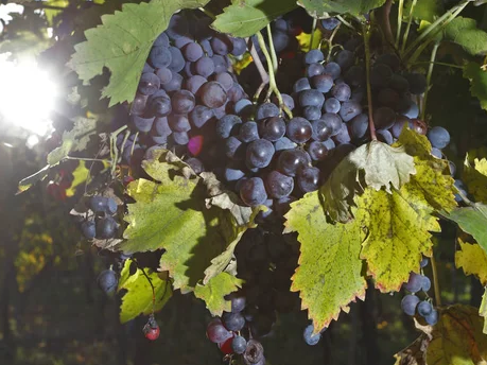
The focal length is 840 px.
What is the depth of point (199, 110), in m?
0.589
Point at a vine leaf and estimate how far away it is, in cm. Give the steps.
Position in the image: (177, 226)
Edge pixels: (145, 160), (218, 311)
Span in pixels = sqrt((218 - 145)^2 + (311 - 160)^2) = 168 px
Physical span ≈ 11.7 cm
Depth = focal length * physical span / span in pixels = 840 * 11.7 / 168 = 58.5 cm
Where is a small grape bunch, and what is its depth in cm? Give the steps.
Position in the image: (415, 300)
Edge pixels: (422, 259), (428, 324)
Span in pixels = sqrt((428 - 422)^2 + (324 - 259)^2) = 65 px
Physical span ≈ 4.9 cm
Depth = focal length * physical span / span in pixels = 840 * 4.9 / 65 = 63.3 cm
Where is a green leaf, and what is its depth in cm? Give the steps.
Position in the image: (325, 261)
Edge pixels: (312, 192), (335, 318)
Span in pixels = sqrt((335 - 312)^2 + (318 - 192)^2) = 128 px
Physical span ≈ 8.5 cm
Depth = focal length * physical span / span in pixels = 840 * 8.5 / 128 = 55.8 cm
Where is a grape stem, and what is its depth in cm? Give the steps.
Position in the image: (368, 81)
Edge pixels: (364, 23), (372, 140)
Span in pixels = sqrt((372 - 364)^2 + (140 - 23)^2) = 117 px
Physical span ≈ 8.3 cm
Depth = focal length * physical span / span in pixels = 840 * 8.3 / 117 = 59.6 cm
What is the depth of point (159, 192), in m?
0.591
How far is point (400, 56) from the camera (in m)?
0.597
